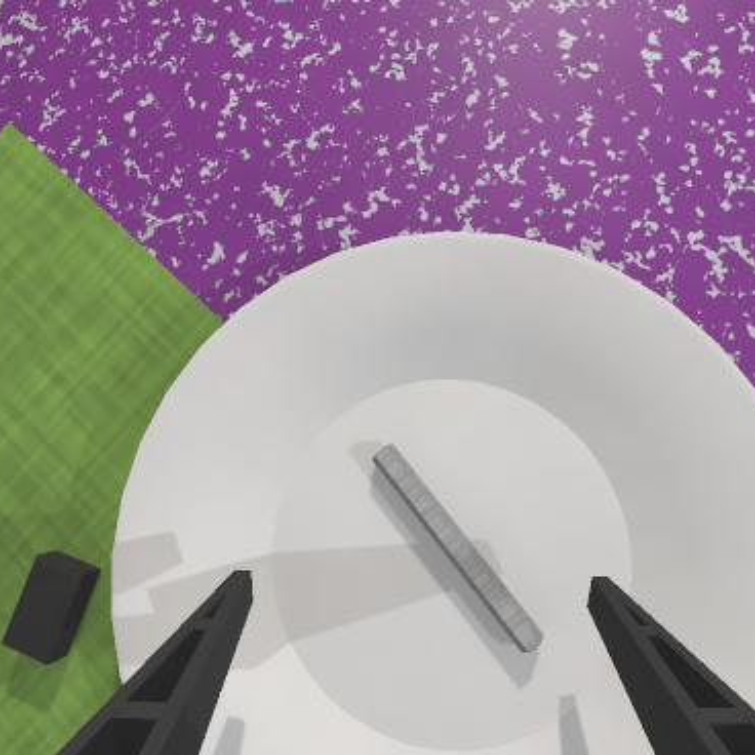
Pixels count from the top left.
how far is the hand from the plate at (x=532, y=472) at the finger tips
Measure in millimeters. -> Around 51 millimeters to the plate at (x=532, y=472).
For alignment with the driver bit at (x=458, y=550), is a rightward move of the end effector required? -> Yep.
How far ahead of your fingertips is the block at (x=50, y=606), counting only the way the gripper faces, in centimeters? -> About 2.6 centimeters, forward only.
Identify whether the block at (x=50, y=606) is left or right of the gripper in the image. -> Looks like left.
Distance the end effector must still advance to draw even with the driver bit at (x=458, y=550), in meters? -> 0.019 meters.
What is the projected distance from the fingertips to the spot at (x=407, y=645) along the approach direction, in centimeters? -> About 1.5 centimeters, forward only.
